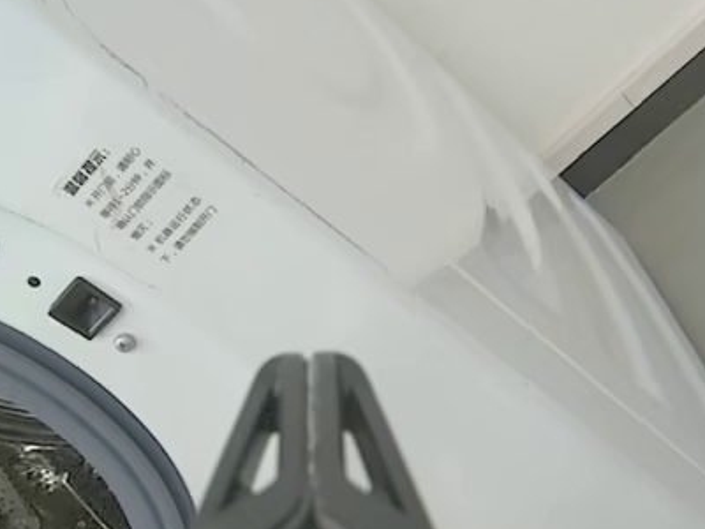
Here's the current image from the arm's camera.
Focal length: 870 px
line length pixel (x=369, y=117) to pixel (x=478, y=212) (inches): 3.6
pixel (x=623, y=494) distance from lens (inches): 16.0
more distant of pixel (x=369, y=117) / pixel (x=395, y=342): pixel (x=369, y=117)
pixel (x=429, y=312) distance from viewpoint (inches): 13.6
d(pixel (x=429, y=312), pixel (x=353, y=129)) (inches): 5.3
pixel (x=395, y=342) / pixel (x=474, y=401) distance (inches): 1.9
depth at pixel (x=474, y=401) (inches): 14.6
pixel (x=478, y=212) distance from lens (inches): 20.6
